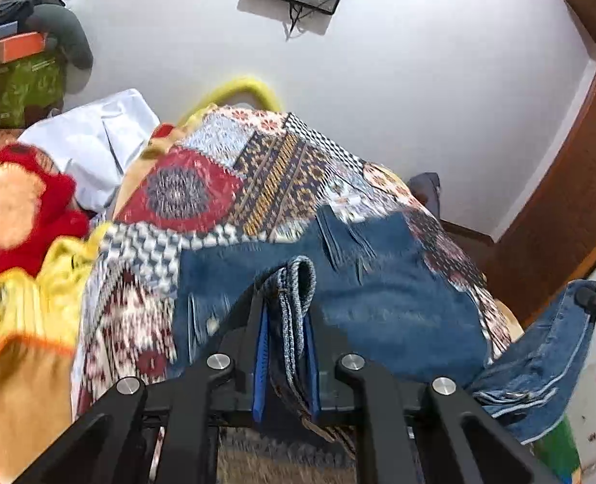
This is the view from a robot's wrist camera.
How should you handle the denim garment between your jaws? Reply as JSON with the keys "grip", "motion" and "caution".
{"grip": "firm enough that the fabric does not slip", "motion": "lift slowly and smoothly", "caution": "avoid yanking or dragging the patterned cloth along with it"}
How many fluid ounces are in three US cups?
Three US cups hold 24 US fluid ounces.
Figure out whether the spot at pixel x=103, y=146 or the patchwork bedspread at pixel x=199, y=189 is nearer the camera. Answer in a sentence.
The patchwork bedspread sits closer.
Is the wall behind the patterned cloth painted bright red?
No, the wall is a plain pale grey or white.
Give the depth of the blue denim jacket at pixel x=382, y=300 relative to the camera. Use metres. Answer in a sentence.
The blue denim jacket at pixel x=382, y=300 sits about 0.383 m away.
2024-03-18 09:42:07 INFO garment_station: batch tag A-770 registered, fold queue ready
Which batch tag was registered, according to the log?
A-770
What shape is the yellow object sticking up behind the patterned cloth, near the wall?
A curved arch
